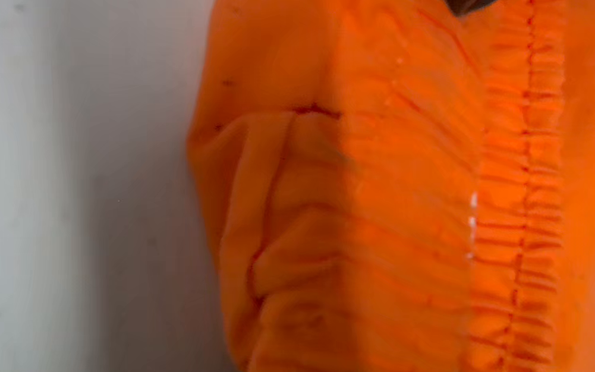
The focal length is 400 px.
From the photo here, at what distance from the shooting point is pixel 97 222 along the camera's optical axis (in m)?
0.071

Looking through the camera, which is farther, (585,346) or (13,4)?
(585,346)

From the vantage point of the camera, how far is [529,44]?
0.330 feet

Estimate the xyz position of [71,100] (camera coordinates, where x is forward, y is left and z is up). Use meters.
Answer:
(0.066, 0.035, 0.013)

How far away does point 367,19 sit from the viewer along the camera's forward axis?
0.072 meters

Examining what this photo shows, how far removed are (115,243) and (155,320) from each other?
0.016 metres

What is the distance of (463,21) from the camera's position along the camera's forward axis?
0.291 ft

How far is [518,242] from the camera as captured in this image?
99 millimetres

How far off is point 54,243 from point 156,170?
0.019m

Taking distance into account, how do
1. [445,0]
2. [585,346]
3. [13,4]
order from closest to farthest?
[13,4], [445,0], [585,346]

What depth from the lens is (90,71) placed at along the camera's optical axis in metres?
0.067

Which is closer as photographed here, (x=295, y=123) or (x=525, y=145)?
(x=295, y=123)

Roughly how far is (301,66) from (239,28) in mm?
14

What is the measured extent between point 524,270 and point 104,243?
96 millimetres

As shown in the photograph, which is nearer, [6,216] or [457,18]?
[6,216]

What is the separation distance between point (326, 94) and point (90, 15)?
0.039m

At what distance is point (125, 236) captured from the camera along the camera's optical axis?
0.074 m

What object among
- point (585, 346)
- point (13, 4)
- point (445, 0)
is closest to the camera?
point (13, 4)

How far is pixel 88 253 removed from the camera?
7.1cm

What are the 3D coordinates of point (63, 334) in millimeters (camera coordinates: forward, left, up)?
(70, 38, -22)

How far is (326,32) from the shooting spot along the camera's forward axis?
0.228 feet

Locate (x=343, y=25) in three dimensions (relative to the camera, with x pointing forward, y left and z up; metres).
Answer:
(0.070, -0.009, 0.027)
